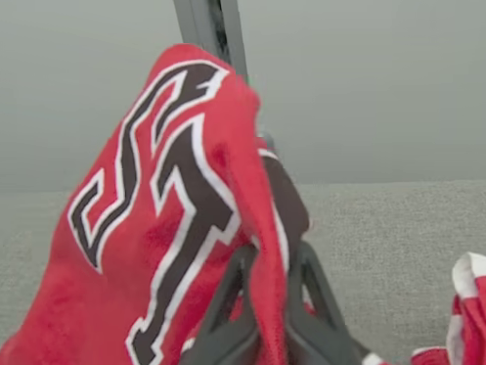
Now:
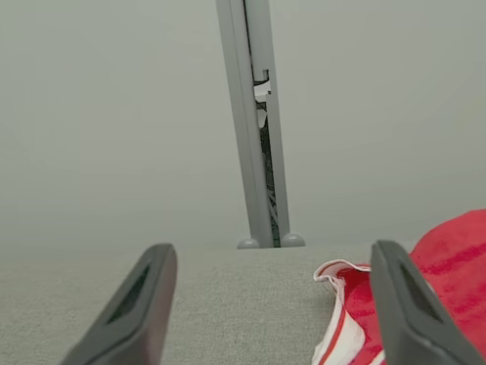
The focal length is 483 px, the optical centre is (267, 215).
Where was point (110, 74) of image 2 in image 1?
out of view
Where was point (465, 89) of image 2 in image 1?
out of view
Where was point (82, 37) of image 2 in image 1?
out of view
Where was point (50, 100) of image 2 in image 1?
out of view
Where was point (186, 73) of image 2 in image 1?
out of view
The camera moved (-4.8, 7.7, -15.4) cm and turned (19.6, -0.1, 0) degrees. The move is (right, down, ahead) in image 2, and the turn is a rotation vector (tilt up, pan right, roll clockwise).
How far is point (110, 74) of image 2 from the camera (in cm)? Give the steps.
In image 1: out of view, so can't triangulate
Estimated depth ≈ 69.3 cm
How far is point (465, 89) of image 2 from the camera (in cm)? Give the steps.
In image 1: out of view, so can't triangulate
Estimated depth ≈ 66.6 cm
